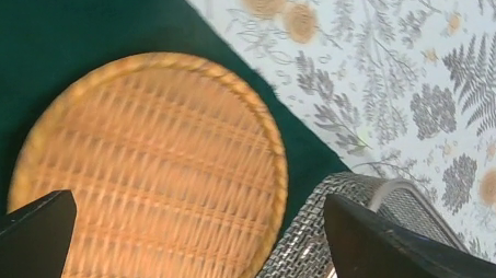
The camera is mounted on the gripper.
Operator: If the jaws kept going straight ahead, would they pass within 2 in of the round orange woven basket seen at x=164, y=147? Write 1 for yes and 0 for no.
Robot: 0
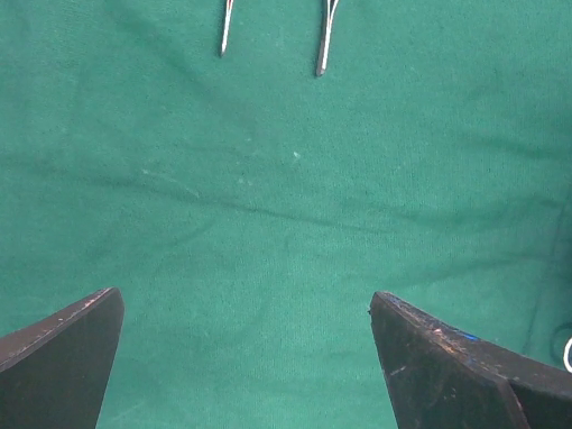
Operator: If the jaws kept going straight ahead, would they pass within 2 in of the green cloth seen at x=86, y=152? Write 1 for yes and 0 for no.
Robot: 0
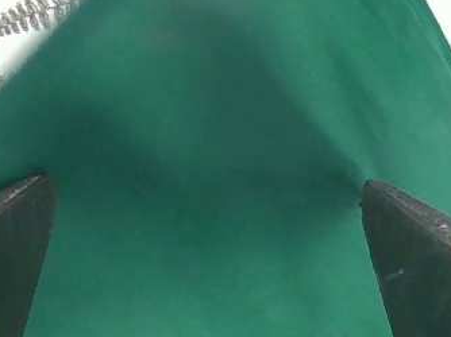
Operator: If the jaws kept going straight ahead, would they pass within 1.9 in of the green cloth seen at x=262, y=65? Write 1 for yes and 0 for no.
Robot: 1
